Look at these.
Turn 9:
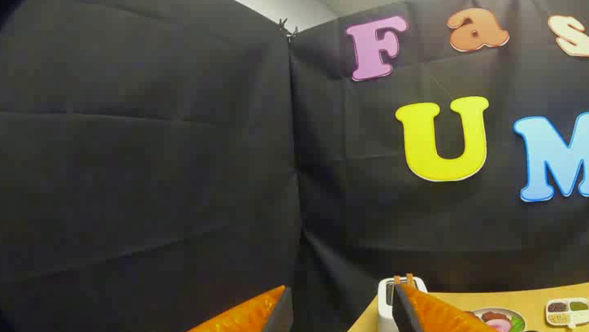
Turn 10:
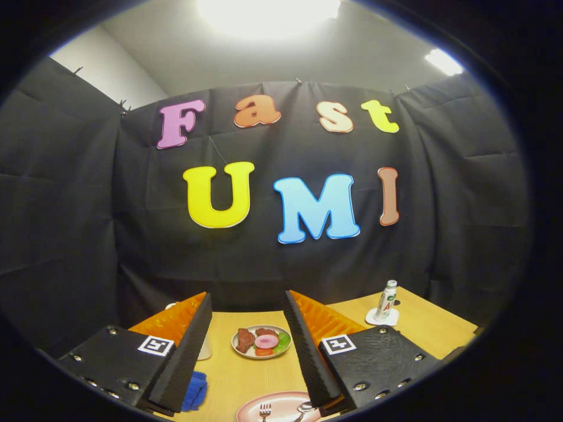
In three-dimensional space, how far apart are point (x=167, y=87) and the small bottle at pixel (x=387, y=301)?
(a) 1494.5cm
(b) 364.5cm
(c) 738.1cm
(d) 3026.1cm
b

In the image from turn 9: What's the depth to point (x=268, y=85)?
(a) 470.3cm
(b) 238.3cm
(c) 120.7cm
c

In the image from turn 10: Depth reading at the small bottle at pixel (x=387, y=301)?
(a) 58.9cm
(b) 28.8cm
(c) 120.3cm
a

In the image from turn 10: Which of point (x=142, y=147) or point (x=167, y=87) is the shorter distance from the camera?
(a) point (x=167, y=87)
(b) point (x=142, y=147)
b

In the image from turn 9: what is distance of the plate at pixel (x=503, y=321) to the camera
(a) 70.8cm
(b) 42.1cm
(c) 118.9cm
b

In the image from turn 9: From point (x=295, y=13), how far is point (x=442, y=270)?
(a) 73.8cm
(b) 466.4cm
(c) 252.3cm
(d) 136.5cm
c

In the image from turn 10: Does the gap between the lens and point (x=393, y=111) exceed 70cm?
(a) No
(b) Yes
b

